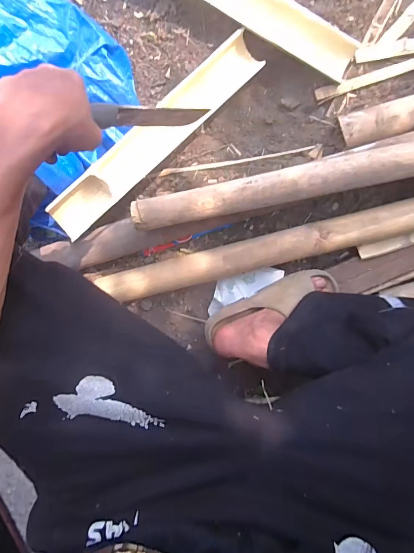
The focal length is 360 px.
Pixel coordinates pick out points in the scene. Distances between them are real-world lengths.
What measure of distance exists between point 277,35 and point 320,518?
0.767 meters

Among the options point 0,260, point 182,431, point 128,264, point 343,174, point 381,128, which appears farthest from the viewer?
point 128,264

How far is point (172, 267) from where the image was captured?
28.69 inches

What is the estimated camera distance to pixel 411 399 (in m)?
0.444

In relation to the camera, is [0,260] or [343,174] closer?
[0,260]

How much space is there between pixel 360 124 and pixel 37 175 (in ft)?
1.954

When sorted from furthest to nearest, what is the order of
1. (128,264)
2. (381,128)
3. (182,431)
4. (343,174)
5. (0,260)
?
(128,264)
(381,128)
(343,174)
(182,431)
(0,260)

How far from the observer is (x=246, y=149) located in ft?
2.436

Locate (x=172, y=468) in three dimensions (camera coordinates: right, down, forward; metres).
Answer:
(-0.037, 0.190, 0.394)

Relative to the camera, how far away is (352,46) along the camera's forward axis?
2.248 feet

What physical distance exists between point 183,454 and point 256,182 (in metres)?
0.420

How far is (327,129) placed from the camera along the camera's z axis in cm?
73.3

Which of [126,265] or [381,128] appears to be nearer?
[381,128]

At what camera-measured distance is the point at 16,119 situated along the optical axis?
25.1 cm

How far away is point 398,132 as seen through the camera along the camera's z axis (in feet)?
2.248

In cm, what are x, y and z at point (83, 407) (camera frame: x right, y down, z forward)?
(-12.1, 12.4, 36.1)

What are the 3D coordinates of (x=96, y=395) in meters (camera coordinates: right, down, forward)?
(-0.109, 0.113, 0.363)

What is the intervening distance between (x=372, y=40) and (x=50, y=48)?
0.631 meters

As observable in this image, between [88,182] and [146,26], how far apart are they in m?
0.355

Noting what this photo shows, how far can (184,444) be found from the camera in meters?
0.394

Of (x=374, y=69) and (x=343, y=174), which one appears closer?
(x=343, y=174)

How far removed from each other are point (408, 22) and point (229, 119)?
38.3 centimetres

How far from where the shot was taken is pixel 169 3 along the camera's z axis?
2.208ft
